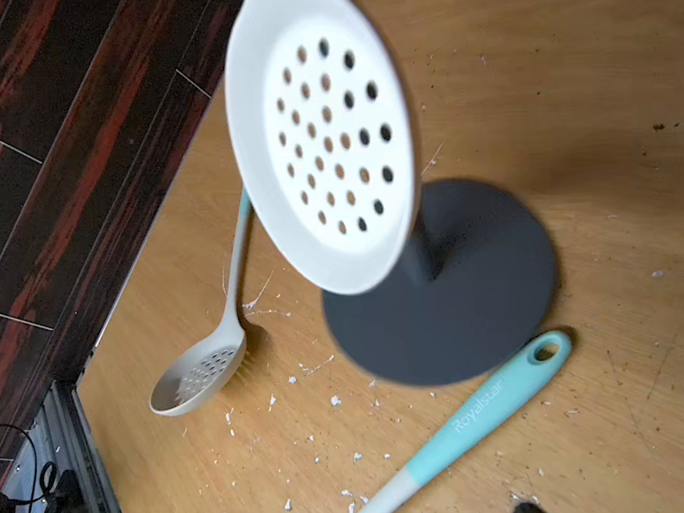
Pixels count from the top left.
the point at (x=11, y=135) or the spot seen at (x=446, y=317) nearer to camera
spot seen at (x=446, y=317)
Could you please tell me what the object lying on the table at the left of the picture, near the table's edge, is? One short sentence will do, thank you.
It is a skimmer with a pale, perforated head.
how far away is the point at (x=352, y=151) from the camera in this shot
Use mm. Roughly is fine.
170
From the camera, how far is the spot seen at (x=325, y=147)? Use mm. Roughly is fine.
179
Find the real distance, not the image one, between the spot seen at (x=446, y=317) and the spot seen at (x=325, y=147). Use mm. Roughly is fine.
151
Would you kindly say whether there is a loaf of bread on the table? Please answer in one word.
No
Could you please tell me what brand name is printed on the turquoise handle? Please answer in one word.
Royalstar
